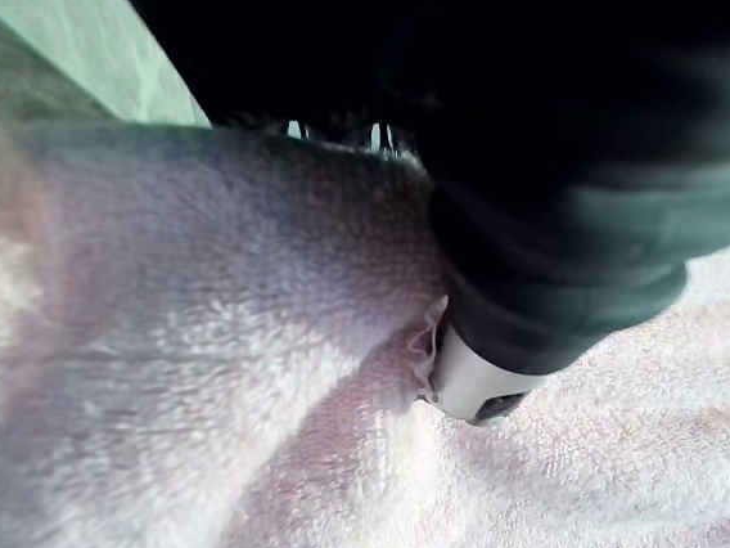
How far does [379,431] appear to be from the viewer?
0.090 metres

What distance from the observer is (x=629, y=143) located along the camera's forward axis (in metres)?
0.045

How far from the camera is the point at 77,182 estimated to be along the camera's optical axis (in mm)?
111

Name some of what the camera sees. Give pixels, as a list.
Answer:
- towel (230,426)

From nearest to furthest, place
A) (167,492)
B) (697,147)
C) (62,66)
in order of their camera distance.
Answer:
1. (697,147)
2. (167,492)
3. (62,66)

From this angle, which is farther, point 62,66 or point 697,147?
point 62,66

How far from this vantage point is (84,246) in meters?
0.109

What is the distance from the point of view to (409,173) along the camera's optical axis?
0.093 m

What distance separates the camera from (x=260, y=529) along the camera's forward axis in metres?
0.088

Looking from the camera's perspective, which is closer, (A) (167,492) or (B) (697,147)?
(B) (697,147)

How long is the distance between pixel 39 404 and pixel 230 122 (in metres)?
0.085

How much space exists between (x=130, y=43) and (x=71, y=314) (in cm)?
9.4

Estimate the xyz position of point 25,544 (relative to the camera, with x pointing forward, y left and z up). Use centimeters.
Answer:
(9.3, 8.0, -6.4)

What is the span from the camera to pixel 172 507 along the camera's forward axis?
96 millimetres

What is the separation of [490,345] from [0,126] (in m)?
0.137

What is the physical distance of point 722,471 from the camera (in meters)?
0.114

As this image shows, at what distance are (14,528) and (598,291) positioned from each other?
138 millimetres

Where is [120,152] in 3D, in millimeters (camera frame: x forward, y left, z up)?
(111, 65, 32)
